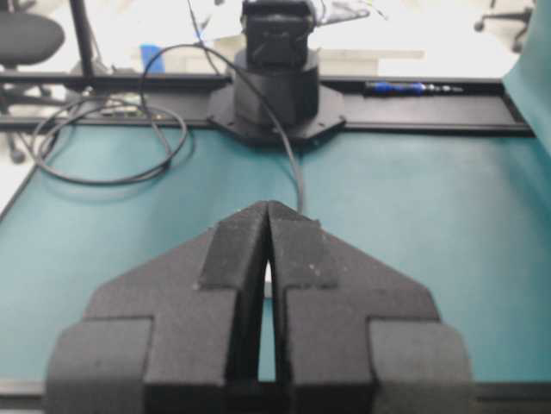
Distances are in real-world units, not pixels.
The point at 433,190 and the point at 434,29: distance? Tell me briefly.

282.8 cm

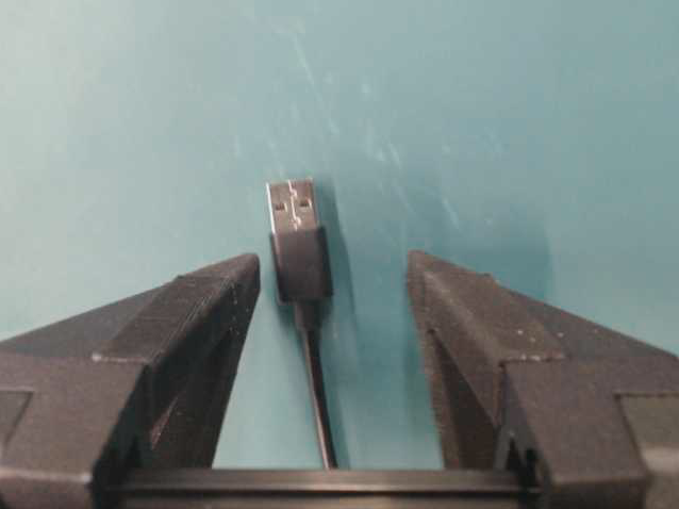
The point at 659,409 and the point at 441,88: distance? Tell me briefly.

10.7 cm

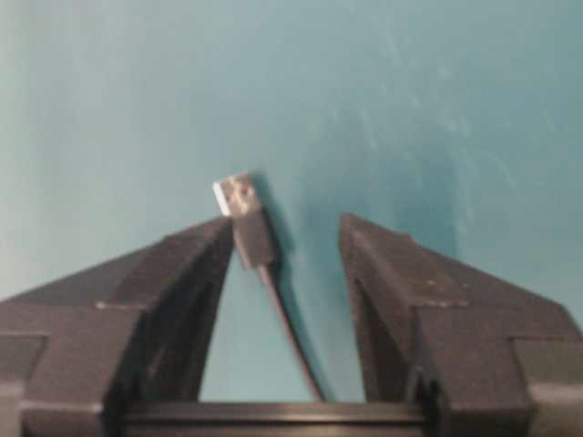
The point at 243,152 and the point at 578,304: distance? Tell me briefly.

11.1 cm

